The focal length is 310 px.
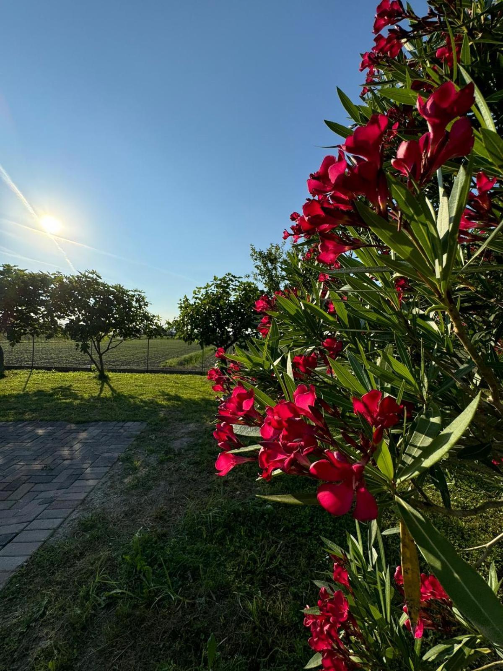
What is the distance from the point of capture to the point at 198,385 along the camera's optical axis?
8008 mm

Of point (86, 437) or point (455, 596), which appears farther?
point (86, 437)

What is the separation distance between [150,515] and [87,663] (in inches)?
40.4

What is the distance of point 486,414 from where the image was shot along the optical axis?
0.77m

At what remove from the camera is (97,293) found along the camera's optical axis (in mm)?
9031

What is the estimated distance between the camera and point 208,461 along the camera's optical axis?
10.8ft

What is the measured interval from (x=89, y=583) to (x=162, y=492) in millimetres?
964

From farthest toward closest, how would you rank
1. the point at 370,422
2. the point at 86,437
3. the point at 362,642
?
the point at 86,437, the point at 362,642, the point at 370,422

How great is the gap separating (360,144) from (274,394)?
33.0 inches

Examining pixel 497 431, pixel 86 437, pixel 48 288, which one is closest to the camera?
pixel 497 431

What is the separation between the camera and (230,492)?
2707 millimetres

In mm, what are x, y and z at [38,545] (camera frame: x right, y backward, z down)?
(-1388, -2041, 1372)

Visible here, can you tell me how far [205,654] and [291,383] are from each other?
4.99 feet

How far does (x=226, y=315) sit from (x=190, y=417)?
108 inches

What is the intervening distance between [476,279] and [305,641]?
66.6 inches

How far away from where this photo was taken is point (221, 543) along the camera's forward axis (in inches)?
81.1

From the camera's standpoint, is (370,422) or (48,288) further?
(48,288)

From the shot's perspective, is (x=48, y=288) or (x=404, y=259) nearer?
(x=404, y=259)

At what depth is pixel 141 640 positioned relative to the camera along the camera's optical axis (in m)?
1.44

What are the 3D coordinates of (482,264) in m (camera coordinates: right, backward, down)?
(0.50, -0.68, -0.15)

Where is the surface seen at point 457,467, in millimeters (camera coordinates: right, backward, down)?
(586, -891, 377)

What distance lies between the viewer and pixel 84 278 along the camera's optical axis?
29.6 ft

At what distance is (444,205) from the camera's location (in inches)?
15.8
